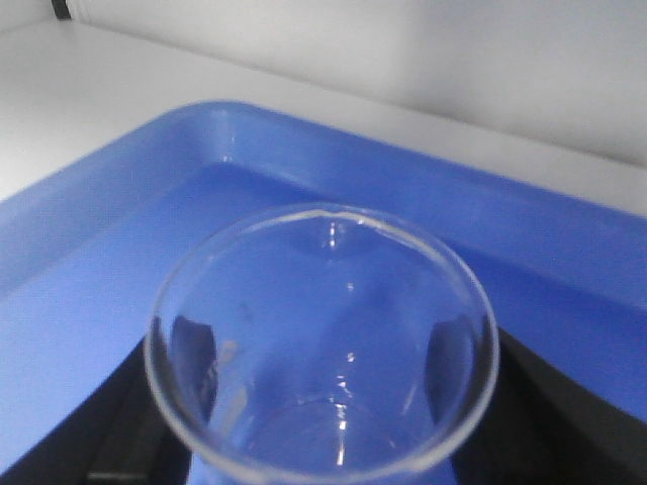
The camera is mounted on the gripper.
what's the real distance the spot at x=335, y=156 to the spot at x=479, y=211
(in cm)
Approx. 8.2 centimeters.
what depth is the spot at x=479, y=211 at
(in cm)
Approx. 24.8 centimeters.
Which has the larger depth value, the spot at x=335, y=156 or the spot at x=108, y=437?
The spot at x=335, y=156.
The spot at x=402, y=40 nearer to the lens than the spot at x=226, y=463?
No.
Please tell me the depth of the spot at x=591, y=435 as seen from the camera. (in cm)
Approx. 6.6 centimeters.
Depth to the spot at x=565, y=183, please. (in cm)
Approx. 31.4 centimeters.
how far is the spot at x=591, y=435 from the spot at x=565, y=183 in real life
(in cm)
Approx. 28.0 centimeters.
